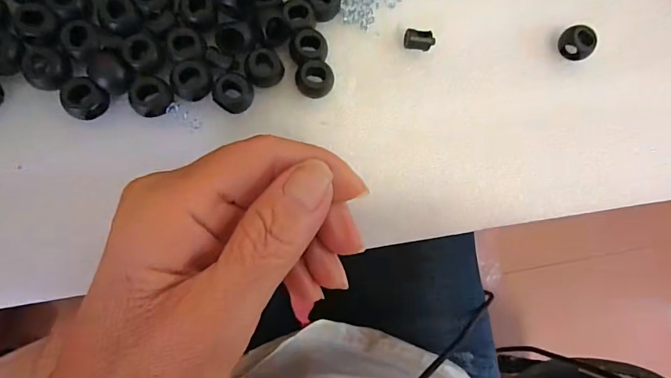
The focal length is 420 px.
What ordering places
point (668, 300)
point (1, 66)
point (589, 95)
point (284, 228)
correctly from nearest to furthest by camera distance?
point (284, 228) < point (1, 66) < point (589, 95) < point (668, 300)

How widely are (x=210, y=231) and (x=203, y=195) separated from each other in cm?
1.2

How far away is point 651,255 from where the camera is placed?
1251 mm

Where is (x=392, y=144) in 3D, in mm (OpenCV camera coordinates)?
(28, -22, 207)

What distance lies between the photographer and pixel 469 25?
0.711ft

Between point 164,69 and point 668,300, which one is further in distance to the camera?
point 668,300

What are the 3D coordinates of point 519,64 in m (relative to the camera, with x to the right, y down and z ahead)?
(0.097, -0.065, 0.219)

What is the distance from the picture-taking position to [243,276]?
0.122m

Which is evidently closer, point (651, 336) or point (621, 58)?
point (621, 58)

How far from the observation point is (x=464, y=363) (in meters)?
0.369

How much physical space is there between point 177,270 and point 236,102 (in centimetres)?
9.0

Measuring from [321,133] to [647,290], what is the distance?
1.482 meters

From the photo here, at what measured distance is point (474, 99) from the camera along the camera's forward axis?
0.698ft

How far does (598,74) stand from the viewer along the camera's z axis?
0.227m

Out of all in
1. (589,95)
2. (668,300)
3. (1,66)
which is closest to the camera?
(1,66)

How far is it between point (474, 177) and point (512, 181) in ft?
0.067

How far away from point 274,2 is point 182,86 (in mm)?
58

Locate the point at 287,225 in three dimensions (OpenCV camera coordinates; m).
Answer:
(-0.015, 0.011, 0.130)

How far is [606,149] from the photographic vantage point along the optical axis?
225mm

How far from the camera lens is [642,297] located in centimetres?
128.9

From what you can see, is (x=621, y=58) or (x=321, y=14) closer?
(x=321, y=14)

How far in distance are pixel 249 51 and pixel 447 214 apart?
12.0 centimetres

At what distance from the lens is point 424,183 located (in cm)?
20.7
